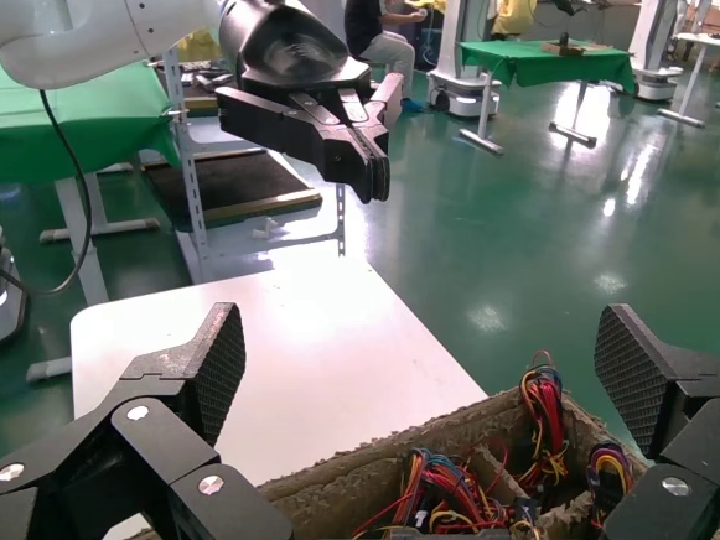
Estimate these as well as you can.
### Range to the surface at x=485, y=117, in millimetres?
3662mm

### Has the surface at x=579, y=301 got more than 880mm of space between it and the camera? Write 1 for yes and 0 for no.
1

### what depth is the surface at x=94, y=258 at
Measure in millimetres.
1583mm

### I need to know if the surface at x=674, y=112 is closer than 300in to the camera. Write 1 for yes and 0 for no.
1

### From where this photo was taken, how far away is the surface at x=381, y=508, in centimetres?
42.4cm

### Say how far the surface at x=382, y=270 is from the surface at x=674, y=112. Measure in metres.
3.509m

